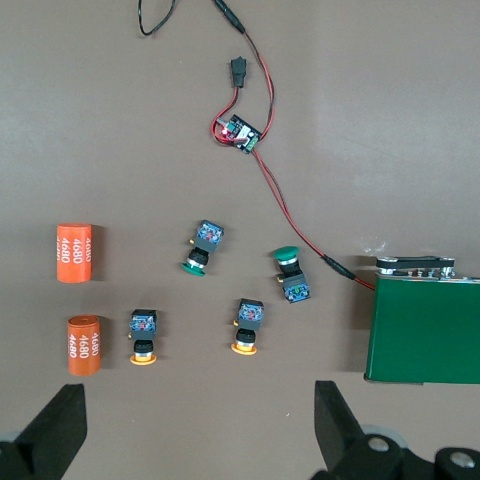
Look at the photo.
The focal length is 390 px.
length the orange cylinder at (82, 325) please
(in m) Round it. Somewhere around 0.09 m.
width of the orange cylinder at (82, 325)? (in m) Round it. Something like 0.04 m.
